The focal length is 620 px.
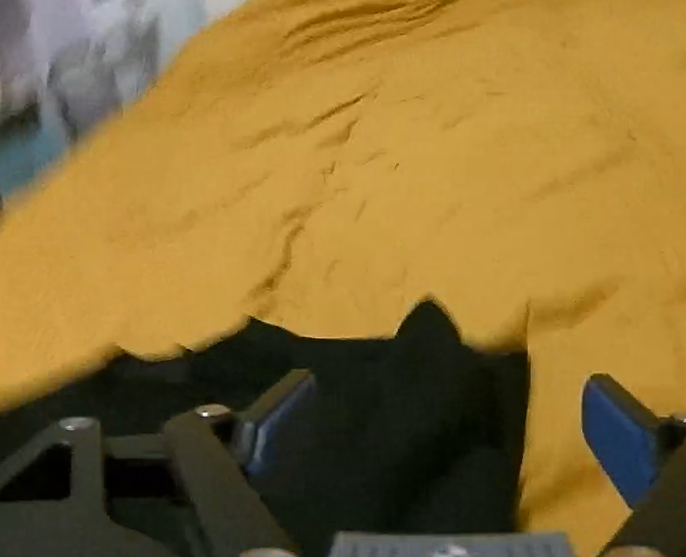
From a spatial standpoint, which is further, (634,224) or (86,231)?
(86,231)

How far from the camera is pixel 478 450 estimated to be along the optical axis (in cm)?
31.9

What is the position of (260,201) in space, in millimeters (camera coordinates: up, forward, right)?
(95, 779, -105)

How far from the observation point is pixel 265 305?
551 mm

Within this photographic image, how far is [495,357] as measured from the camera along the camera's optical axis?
376 millimetres

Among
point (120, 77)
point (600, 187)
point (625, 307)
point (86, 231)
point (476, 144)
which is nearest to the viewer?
point (625, 307)

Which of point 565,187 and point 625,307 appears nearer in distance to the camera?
point 625,307

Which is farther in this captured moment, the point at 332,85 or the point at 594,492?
the point at 332,85

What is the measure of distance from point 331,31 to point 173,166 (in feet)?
2.125

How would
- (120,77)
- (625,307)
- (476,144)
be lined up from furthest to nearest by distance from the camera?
(120,77) > (476,144) > (625,307)

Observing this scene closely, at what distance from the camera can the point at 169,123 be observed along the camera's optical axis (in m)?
1.371

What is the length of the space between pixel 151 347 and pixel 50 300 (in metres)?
0.274

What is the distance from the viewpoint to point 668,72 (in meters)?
0.699

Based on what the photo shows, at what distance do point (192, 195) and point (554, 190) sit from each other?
556 millimetres

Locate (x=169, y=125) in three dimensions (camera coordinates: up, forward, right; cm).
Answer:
(33.4, 134.7, -39.9)

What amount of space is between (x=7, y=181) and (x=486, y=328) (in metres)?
2.375

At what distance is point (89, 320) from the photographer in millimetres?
655

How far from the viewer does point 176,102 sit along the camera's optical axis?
5.007 ft

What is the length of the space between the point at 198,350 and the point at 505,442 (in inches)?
11.25

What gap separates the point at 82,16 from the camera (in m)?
2.259

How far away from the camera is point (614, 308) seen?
0.371 metres

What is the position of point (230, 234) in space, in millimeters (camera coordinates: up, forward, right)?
(49, 718, -131)

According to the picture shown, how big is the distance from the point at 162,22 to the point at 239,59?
2.732ft
